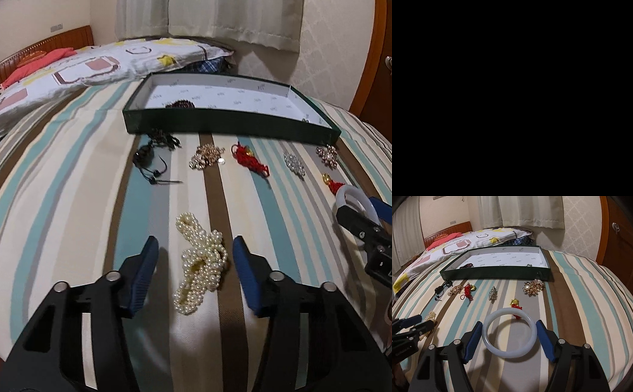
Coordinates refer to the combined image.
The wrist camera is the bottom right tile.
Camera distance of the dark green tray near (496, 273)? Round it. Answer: roughly 22 centimetres
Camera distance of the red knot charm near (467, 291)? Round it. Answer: roughly 19 centimetres
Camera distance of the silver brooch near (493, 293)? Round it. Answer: roughly 19 centimetres
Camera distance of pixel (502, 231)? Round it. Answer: roughly 85 centimetres
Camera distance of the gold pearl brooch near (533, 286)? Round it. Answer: roughly 19 centimetres
